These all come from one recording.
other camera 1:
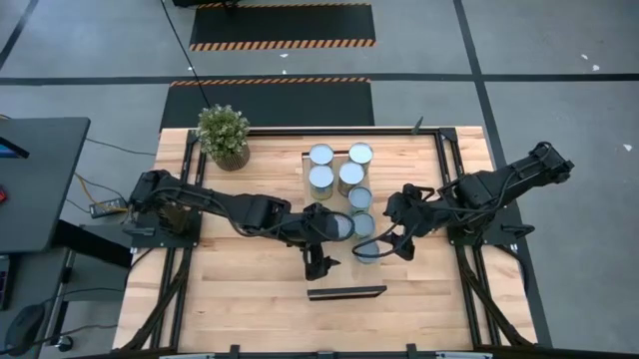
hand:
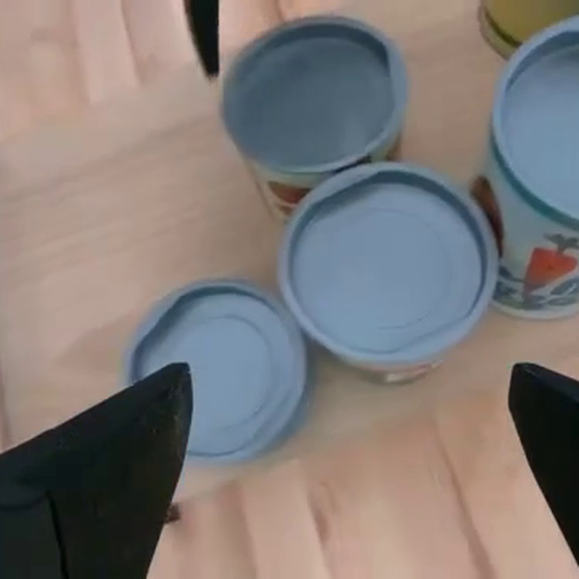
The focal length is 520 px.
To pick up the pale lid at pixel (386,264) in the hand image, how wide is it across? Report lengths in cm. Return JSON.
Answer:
{"answer_cm": 6.5}
